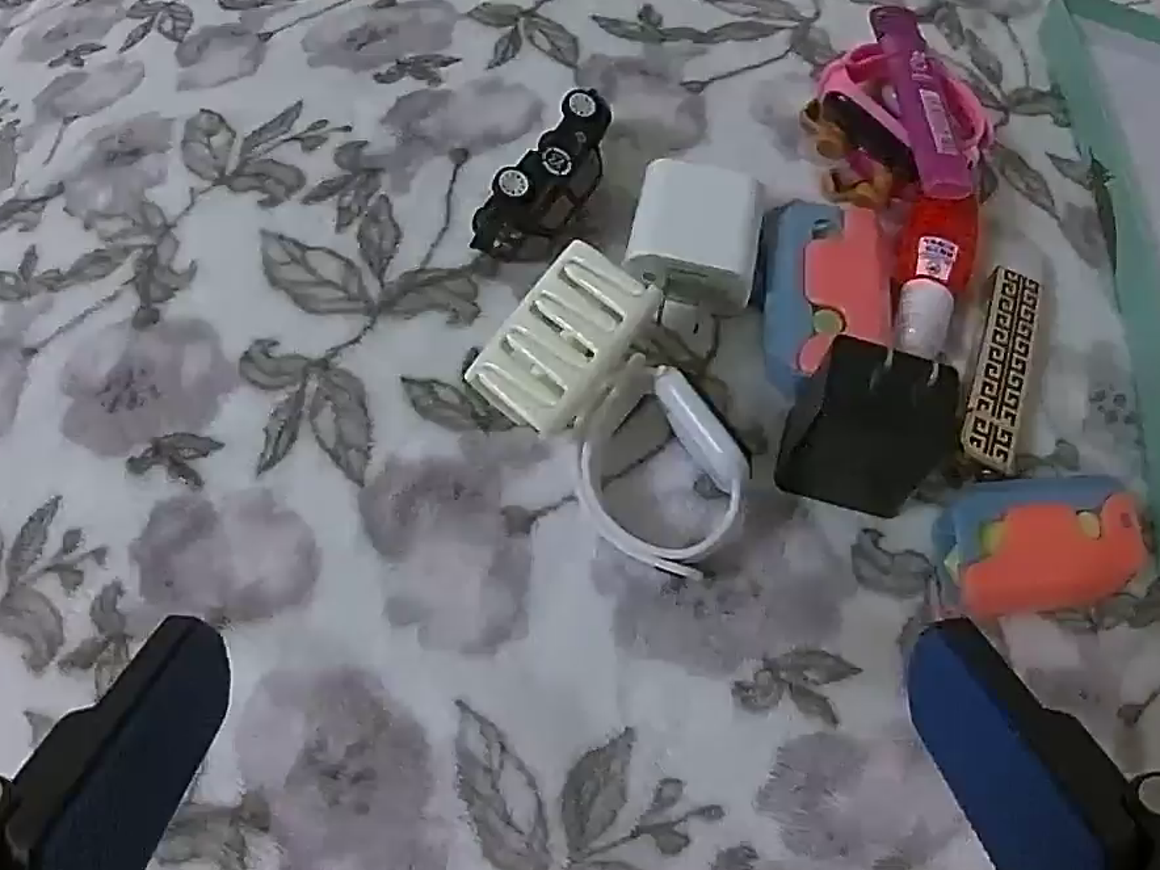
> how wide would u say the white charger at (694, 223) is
Maybe 4.1 centimeters.
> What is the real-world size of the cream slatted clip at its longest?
Somewhere around 5.0 centimeters.
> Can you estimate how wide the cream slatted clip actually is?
Looks like 3.3 centimeters.
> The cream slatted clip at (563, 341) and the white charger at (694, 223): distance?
Straight line: 7.0 centimeters.
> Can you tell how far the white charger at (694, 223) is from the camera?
Somewhere near 25.6 centimeters.
